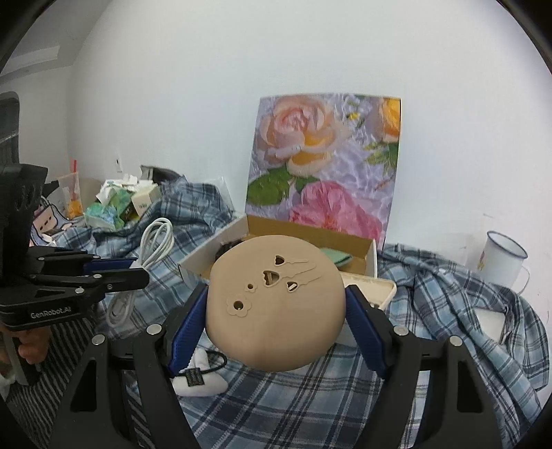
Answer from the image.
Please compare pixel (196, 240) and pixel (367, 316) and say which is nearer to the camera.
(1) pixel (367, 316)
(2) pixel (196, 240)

1

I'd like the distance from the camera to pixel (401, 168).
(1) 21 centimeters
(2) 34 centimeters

2

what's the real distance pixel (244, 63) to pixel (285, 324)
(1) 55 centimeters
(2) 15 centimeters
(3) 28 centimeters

1

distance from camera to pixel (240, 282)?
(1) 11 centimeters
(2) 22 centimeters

1

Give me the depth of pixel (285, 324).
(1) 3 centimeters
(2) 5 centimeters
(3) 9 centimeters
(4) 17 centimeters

3

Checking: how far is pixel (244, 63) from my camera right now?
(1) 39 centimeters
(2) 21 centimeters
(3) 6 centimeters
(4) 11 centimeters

1

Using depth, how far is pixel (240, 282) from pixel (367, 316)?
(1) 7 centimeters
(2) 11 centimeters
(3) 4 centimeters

1

